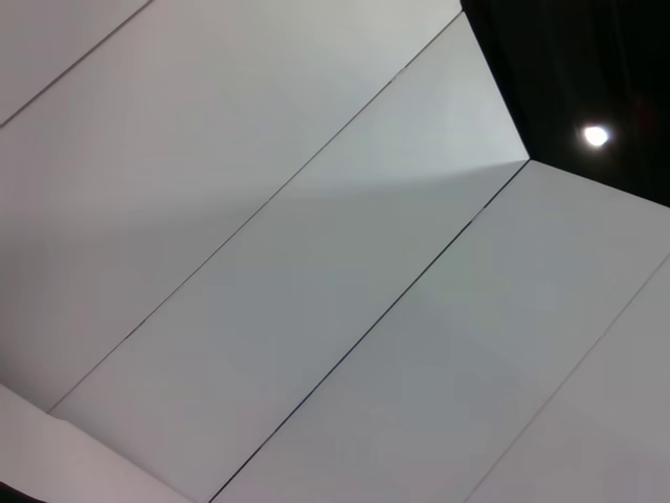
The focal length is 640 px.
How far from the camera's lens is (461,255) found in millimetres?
1405

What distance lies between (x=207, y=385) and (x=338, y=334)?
295 millimetres

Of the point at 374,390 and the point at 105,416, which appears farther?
the point at 374,390

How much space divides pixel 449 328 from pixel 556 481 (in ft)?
1.183

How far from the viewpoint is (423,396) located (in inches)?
48.61

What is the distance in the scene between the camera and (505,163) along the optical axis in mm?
1480

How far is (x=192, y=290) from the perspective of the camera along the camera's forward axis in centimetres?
111.5

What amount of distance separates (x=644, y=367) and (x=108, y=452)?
91.9cm

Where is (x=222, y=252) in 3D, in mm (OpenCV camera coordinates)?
(-186, -6, 1127)

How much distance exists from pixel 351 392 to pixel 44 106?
77.7 cm

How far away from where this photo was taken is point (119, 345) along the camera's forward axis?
1.067 m

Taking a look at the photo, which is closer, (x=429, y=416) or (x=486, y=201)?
(x=429, y=416)

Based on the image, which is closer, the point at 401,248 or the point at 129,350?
the point at 129,350

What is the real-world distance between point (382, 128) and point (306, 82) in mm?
208

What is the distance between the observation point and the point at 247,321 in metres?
1.201

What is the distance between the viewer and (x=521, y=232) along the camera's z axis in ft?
4.559

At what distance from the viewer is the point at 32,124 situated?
0.871 metres

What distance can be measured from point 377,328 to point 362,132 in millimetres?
425

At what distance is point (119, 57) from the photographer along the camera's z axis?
2.964 feet

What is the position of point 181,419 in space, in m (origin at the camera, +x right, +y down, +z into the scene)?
(-0.269, 0.302, 1.180)

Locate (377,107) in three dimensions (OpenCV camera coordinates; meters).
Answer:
(0.094, -0.281, 1.210)
